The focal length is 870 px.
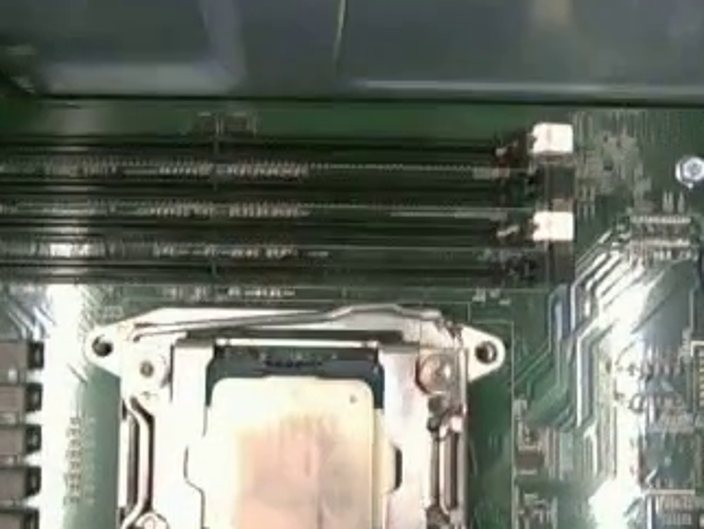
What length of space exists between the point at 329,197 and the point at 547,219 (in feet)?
0.172

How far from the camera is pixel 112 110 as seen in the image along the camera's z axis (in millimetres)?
215

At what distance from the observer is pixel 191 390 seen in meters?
0.203

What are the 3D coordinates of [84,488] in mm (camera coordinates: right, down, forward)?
(-65, 54, 205)

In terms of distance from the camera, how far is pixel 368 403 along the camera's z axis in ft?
0.670

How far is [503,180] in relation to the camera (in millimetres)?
215

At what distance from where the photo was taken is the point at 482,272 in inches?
8.43

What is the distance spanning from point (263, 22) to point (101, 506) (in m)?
0.119

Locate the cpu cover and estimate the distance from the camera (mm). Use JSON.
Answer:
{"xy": [440, 457], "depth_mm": 206}

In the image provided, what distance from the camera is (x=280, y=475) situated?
20.1 cm

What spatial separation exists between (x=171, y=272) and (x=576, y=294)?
0.328ft

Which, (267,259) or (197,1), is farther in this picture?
(267,259)

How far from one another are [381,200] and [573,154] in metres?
0.050

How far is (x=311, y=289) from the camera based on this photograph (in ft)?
0.699

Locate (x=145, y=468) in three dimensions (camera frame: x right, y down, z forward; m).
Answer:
(-0.049, 0.049, 0.202)

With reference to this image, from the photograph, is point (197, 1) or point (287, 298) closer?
point (197, 1)

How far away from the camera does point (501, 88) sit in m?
0.217
